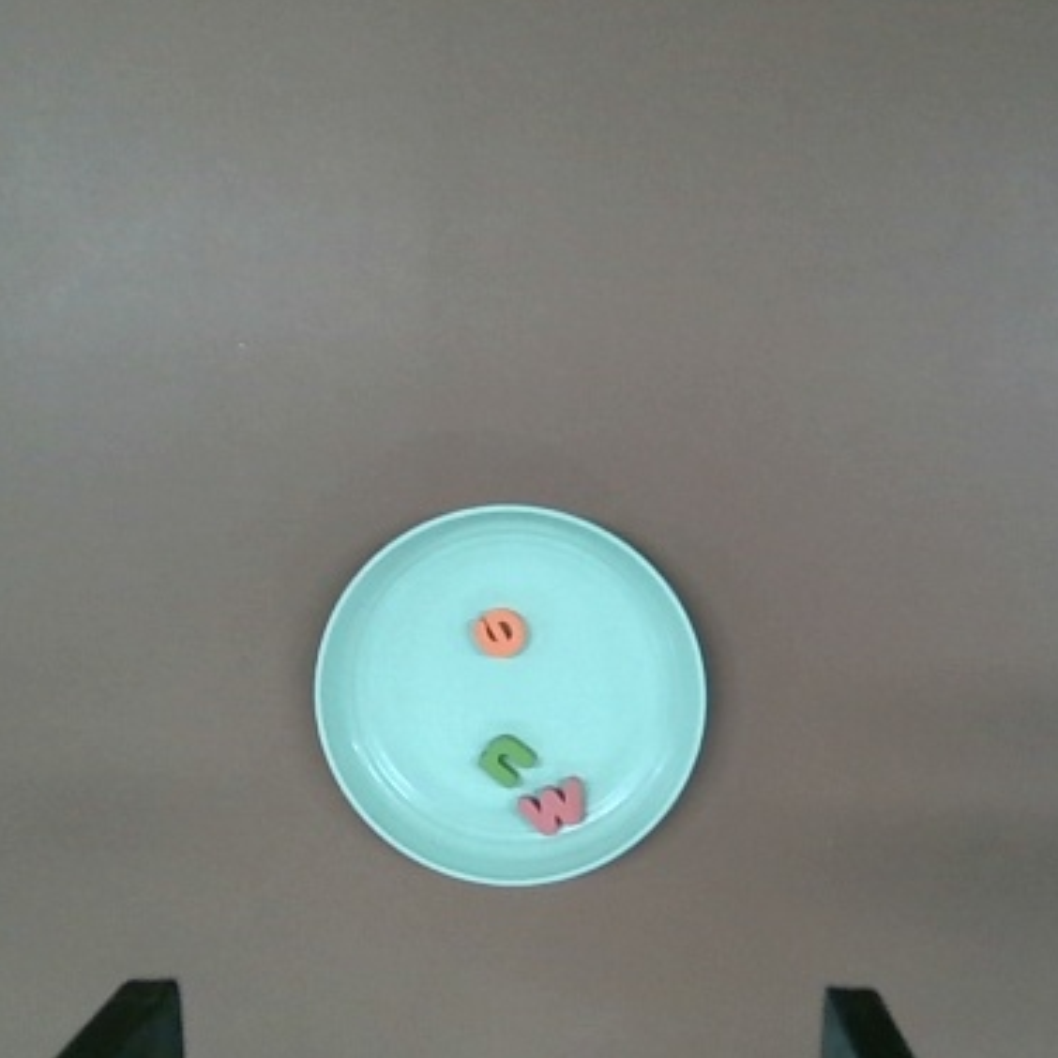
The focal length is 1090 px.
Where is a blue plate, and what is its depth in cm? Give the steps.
Pixel: (606, 693)
Edge pixels: (316, 696), (704, 696)
Span in pixels = 704 − 316 = 388 px
Actual span ≈ 19.8 cm
Depth = focal length × actual span ÷ span in pixels = 1090 × 19.8 ÷ 388 = 55.6 cm
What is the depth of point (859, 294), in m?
0.535
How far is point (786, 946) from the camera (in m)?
0.595
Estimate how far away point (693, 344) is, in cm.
54.2
